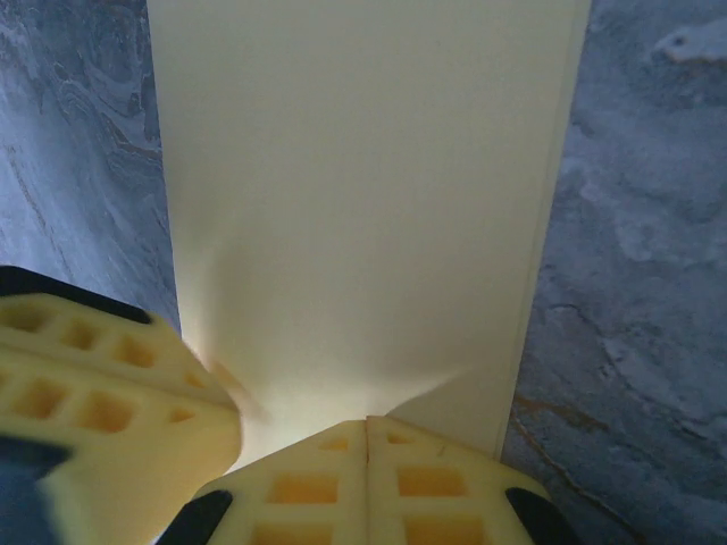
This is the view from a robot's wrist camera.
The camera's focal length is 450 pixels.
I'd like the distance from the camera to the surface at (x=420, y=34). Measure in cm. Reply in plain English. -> Approximately 7 centimeters.
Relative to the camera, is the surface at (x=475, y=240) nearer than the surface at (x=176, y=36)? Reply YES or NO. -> YES
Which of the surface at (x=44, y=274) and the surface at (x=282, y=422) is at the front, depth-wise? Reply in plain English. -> The surface at (x=282, y=422), it seems.
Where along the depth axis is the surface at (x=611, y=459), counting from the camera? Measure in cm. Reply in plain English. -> Depth: 6 centimeters.
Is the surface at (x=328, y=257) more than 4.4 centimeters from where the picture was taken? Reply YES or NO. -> YES
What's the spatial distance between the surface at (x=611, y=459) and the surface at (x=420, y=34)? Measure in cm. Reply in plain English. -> Roughly 7 centimeters in a straight line.
